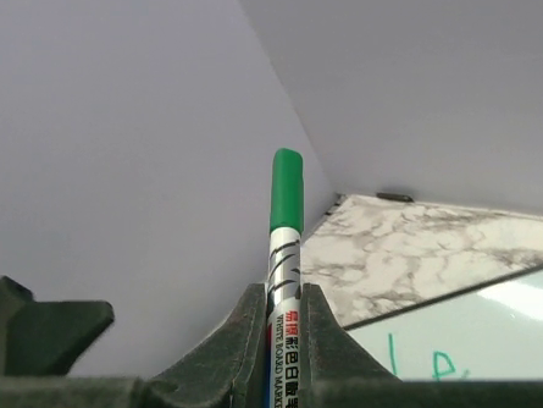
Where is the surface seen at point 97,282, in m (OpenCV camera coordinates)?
(-0.258, 0.118, 0.726)

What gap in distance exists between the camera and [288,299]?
0.131 meters

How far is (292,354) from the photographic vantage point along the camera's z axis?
0.373 ft

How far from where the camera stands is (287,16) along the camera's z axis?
2.546ft

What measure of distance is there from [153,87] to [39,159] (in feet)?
0.639

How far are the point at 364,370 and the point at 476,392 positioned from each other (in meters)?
0.049

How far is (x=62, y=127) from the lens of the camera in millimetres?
679

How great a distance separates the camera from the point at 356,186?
0.942 meters

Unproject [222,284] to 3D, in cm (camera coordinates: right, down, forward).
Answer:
(-8.6, 14.4, 86.1)

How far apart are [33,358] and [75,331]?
25mm

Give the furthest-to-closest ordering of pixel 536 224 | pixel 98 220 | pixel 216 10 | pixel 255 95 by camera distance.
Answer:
pixel 255 95, pixel 216 10, pixel 98 220, pixel 536 224

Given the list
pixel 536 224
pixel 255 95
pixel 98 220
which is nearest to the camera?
pixel 536 224

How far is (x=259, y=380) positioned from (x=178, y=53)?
73.4 centimetres

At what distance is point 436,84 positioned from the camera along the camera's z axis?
0.658 meters

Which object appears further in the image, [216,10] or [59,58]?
[216,10]

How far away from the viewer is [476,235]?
2.271 ft

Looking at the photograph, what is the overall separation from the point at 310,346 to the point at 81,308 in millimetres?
174

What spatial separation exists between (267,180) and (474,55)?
428 mm

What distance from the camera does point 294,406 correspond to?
10.2 cm

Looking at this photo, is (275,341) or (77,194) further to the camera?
(77,194)

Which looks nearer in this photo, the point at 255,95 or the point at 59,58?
the point at 59,58

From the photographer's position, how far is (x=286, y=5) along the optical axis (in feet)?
2.508

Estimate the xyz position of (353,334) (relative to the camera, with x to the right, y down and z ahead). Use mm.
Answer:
(73, 116, 419)
